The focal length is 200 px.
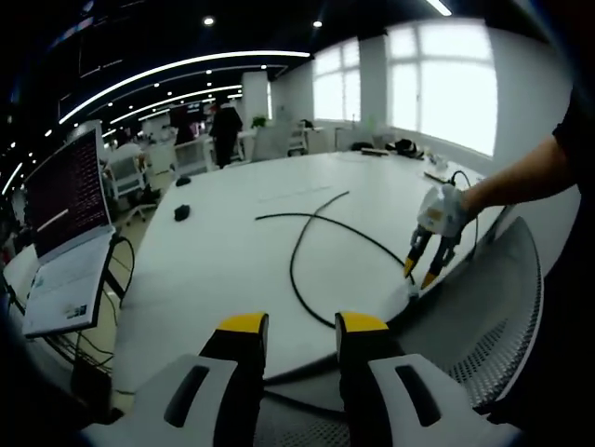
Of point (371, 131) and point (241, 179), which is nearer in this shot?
point (241, 179)

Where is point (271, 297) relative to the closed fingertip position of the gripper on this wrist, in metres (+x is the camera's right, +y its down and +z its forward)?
(-0.059, 0.076, 0.234)

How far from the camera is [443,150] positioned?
1.812 m

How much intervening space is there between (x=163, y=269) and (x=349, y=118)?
3.533 m

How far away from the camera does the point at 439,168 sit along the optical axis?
3.757 feet

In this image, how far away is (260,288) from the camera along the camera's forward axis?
369mm

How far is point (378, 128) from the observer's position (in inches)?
97.91

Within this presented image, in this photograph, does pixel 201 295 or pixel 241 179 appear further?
pixel 241 179

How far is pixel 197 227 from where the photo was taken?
0.564 meters

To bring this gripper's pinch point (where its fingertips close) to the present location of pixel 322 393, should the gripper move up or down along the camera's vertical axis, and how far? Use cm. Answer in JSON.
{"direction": "down", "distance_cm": 17.4}

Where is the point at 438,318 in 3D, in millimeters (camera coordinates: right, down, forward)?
(255, 174, 271)

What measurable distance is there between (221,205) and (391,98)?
2.820 m

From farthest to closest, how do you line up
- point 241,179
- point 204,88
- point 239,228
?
1. point 204,88
2. point 241,179
3. point 239,228

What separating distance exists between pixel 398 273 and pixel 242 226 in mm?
435

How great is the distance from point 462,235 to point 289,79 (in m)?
5.335

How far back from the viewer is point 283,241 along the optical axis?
1.626 feet

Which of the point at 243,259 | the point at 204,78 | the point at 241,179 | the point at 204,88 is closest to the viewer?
the point at 243,259

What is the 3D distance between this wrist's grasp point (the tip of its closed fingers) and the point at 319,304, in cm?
23.5

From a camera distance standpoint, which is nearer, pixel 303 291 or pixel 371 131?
pixel 303 291

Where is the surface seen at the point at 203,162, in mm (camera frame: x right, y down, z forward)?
(-1194, -764, 2101)

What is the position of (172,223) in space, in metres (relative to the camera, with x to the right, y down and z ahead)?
(-0.458, -0.009, 0.594)

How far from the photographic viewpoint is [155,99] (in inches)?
151.22

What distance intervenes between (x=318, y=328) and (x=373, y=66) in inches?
133.27

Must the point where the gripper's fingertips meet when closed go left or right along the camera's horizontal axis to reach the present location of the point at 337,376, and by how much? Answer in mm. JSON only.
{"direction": "right", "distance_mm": 48}

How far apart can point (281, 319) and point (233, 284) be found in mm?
130

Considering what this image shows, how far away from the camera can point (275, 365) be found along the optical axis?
0.236 m

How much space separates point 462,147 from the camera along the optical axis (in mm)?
1575
